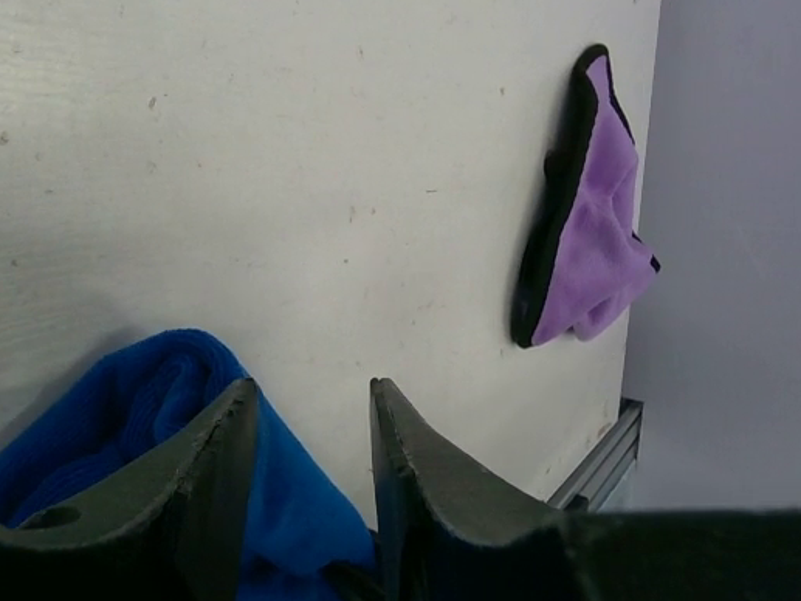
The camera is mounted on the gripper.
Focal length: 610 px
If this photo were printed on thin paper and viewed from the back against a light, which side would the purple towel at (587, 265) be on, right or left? Left.
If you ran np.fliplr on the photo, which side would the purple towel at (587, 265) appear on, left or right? Left.
